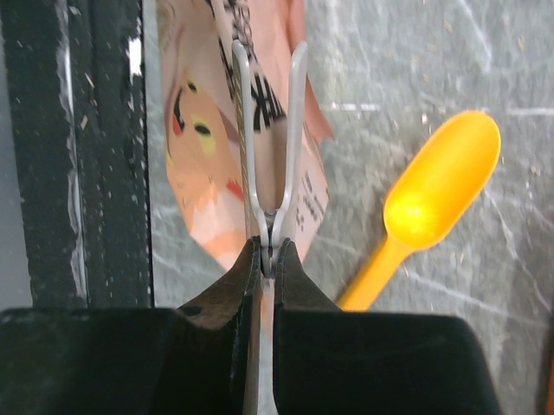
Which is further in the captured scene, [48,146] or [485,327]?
[485,327]

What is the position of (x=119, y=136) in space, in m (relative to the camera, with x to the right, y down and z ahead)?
(-0.149, -0.064, 0.308)

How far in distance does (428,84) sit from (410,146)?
5.8 cm

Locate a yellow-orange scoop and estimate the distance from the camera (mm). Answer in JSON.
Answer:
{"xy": [433, 203], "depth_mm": 296}

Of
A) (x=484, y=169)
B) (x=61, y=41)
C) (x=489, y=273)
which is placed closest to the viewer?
(x=484, y=169)

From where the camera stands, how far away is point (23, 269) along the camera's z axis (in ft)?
1.059

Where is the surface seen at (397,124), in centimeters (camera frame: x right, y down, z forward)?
(10.5, -7.5, 31.3)

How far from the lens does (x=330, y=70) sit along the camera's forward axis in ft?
0.998

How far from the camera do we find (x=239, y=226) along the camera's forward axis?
0.703ft

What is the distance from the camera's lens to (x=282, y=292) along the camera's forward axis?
0.288ft

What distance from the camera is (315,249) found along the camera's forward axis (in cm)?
32.9

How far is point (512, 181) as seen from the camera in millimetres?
323

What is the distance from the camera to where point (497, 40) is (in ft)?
0.994

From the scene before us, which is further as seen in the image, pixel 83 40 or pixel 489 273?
pixel 489 273

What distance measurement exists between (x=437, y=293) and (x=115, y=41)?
384 mm

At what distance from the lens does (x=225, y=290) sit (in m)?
0.089

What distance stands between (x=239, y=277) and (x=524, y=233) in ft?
1.121
